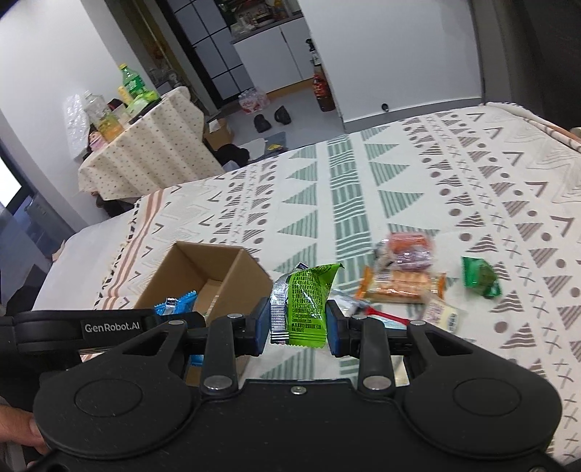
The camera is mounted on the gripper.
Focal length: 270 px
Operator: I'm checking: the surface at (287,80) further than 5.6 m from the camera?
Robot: No
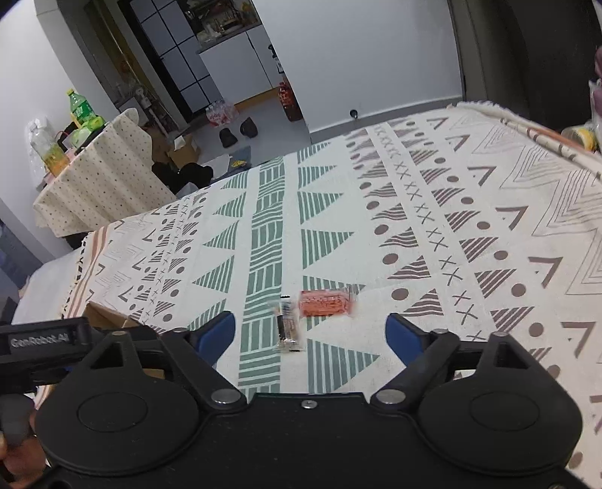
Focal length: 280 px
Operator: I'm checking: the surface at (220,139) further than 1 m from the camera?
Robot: Yes
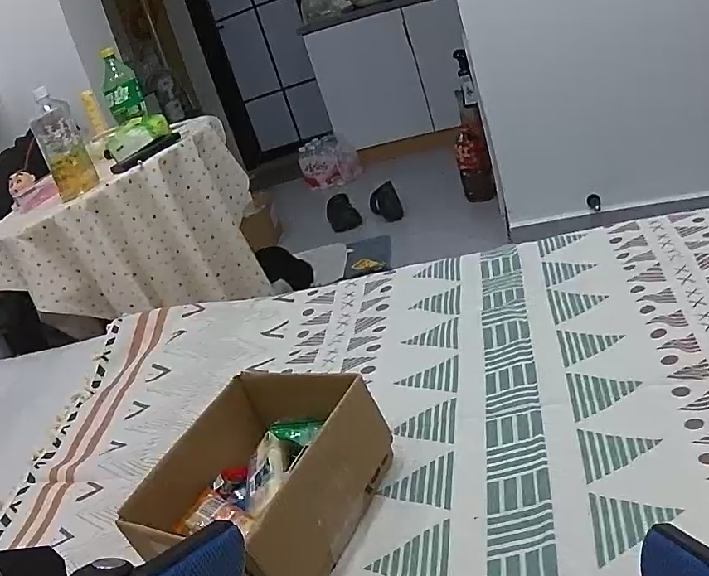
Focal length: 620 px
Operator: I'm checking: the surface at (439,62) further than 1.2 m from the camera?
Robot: Yes
